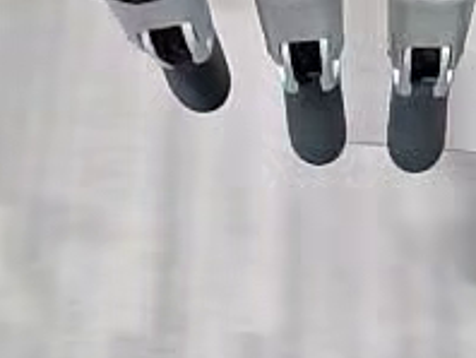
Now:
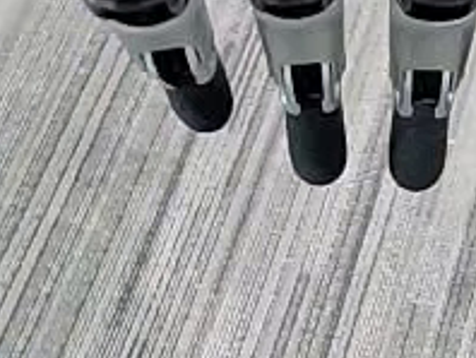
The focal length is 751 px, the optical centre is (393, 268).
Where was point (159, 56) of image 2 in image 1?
on the gripper
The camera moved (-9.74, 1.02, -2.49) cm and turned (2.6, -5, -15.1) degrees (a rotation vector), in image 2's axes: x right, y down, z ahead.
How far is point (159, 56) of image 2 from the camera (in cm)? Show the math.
Match in image 1: it moves with the camera, so can't triangulate
Depth by eye ≈ 14.9 cm
